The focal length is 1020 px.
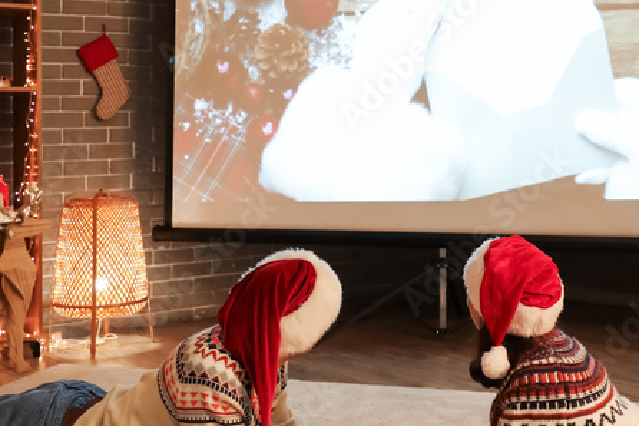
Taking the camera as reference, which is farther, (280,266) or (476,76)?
(476,76)

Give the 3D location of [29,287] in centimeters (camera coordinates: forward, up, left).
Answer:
(425, -31, 121)

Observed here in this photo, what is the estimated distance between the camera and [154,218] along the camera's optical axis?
5.15 m

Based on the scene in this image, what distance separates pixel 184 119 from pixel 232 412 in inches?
110

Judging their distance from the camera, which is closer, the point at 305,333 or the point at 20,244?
the point at 305,333

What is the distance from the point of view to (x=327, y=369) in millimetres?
4082

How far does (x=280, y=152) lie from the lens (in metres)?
4.65

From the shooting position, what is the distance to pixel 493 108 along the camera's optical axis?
432 cm

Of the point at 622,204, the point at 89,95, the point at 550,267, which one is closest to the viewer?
the point at 550,267

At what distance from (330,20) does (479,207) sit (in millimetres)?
1060

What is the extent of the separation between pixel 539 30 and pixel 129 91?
78.8 inches

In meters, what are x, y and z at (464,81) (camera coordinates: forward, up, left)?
(4.35, 0.55, -0.61)

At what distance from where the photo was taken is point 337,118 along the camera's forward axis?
179 inches

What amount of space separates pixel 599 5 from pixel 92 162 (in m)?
2.42

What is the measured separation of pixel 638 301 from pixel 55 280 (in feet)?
10.1

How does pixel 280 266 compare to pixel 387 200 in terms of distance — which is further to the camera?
pixel 387 200

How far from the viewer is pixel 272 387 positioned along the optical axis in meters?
2.15

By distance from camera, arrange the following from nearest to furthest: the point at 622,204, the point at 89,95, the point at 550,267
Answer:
the point at 550,267 → the point at 622,204 → the point at 89,95

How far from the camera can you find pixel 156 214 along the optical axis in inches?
203

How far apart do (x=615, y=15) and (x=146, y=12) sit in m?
2.26

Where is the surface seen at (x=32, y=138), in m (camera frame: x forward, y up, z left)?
(4.55, 0.33, 1.27)

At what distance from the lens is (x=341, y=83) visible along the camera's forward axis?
4.53 m

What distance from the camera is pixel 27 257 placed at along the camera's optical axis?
168 inches
